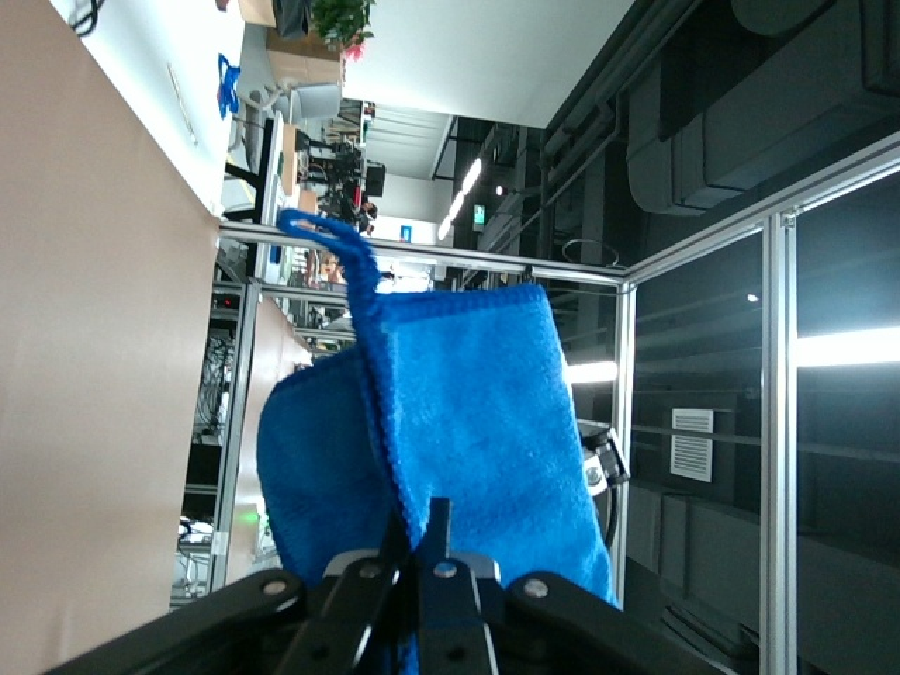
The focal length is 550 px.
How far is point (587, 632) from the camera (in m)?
0.096
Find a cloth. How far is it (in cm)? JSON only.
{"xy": [447, 401], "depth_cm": 17.2}
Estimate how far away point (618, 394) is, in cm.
144.6
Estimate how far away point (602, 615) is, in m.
0.101
